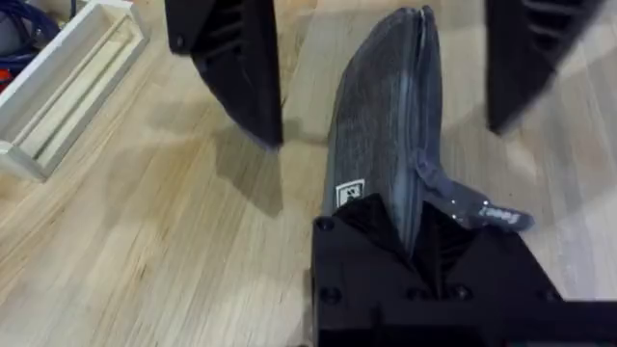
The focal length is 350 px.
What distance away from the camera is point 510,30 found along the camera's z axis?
128 mm

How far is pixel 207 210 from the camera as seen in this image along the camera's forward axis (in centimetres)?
26.7

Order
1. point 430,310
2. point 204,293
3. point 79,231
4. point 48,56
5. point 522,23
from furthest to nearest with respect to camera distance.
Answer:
1. point 48,56
2. point 79,231
3. point 204,293
4. point 522,23
5. point 430,310

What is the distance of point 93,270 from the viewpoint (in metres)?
0.245

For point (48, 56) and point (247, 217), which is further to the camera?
point (48, 56)

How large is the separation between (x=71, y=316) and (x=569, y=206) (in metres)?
0.361

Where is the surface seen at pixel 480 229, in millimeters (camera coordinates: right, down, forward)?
(79, 24, 159)

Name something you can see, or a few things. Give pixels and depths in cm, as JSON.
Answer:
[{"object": "white wooden tray", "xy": [58, 87], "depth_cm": 31.2}]

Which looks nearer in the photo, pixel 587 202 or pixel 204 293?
pixel 204 293

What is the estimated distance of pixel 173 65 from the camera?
35.1cm

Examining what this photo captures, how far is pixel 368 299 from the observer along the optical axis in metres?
0.125

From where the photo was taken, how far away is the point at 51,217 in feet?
0.873

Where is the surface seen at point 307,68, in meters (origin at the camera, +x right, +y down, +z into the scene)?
(0.001, -0.107, 0.346)

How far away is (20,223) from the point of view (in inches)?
10.40

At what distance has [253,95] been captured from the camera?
16.7 cm

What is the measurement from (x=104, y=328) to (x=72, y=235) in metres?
0.076

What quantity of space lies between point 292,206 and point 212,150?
0.087 metres

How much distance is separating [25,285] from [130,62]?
21.9 centimetres
